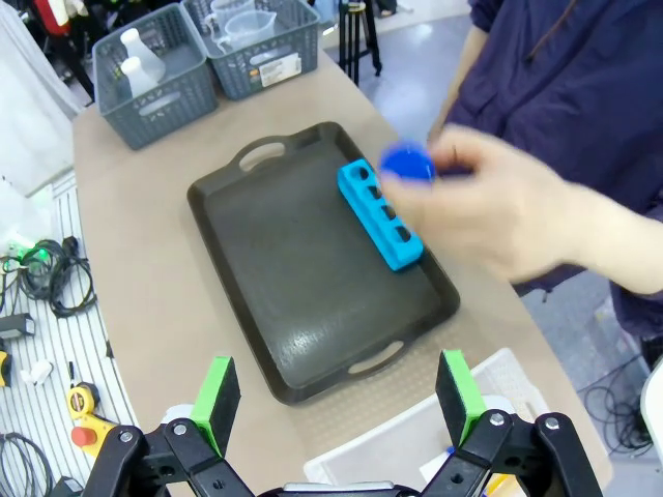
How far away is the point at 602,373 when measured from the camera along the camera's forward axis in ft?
4.172

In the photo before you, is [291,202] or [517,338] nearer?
[517,338]

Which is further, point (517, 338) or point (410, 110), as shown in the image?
point (410, 110)

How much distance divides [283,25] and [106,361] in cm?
84.7

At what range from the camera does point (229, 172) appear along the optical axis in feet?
2.001

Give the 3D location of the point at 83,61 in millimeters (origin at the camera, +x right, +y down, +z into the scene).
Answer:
(-1852, -1448, 2103)

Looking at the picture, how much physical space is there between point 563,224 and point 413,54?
2.206 metres

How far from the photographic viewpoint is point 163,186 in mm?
629

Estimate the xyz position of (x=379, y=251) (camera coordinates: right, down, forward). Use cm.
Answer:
(7.0, -0.7, 55.4)

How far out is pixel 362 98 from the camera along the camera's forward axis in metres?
0.685

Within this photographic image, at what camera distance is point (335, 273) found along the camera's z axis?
548 millimetres

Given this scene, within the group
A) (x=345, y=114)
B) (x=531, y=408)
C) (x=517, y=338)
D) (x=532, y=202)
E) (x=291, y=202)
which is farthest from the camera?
(x=345, y=114)

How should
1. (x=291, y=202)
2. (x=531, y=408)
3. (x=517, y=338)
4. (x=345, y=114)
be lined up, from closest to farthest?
(x=531, y=408) → (x=517, y=338) → (x=291, y=202) → (x=345, y=114)

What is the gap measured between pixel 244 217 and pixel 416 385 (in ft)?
1.195

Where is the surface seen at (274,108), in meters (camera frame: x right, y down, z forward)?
(-0.112, -0.285, 0.684)

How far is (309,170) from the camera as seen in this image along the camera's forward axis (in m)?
0.619

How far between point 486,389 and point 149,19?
988mm

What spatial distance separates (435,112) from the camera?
6.034 ft

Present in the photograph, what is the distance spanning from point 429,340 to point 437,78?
1896mm

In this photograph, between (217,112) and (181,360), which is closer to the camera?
(181,360)

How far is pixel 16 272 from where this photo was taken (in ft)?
2.305

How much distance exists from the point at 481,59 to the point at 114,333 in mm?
718

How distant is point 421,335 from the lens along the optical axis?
0.486 metres
